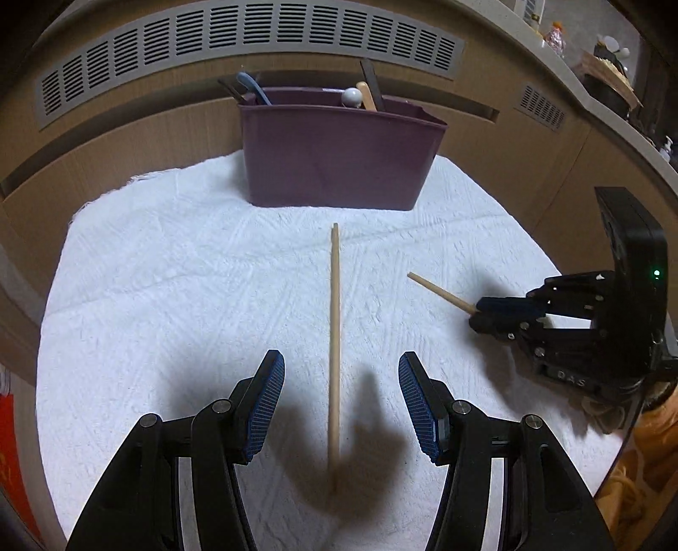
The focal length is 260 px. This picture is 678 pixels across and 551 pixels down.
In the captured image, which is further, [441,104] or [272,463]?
[441,104]

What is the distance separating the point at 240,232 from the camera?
21.4 cm

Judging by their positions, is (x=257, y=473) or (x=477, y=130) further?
(x=477, y=130)

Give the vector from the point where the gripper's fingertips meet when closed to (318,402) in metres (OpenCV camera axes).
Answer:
(-0.012, 0.033, 0.011)

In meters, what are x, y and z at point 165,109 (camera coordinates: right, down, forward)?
(-0.202, -0.205, 0.198)

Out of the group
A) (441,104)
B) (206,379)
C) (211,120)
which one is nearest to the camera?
(206,379)

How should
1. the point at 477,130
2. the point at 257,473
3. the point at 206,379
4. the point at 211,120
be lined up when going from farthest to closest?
the point at 477,130
the point at 211,120
the point at 206,379
the point at 257,473

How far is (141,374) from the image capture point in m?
0.128

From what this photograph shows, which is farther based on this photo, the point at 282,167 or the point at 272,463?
the point at 282,167

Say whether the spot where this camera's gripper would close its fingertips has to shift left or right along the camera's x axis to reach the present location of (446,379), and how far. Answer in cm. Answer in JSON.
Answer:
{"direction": "right", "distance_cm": 7.3}

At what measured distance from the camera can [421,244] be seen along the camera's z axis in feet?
0.779

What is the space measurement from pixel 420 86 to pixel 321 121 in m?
0.243

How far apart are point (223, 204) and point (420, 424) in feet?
0.813

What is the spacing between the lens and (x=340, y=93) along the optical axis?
215 mm

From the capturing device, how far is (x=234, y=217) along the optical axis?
223 millimetres

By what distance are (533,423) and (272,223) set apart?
0.759 feet

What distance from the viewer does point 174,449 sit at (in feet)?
0.200

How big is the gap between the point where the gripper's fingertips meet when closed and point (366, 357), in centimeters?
3.9

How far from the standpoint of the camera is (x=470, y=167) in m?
0.451

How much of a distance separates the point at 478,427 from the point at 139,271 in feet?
0.805

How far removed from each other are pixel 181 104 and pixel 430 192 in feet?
1.072

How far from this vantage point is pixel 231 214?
0.738ft

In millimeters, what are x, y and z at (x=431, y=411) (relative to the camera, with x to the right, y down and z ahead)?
(30, 41, 75)

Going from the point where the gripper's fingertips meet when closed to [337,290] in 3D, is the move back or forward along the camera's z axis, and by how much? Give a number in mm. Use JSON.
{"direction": "forward", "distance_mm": 61}

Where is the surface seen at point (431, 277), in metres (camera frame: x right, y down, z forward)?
(0.079, -0.007, 0.214)

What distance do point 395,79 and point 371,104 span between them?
0.393 feet

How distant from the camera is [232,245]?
0.668 feet
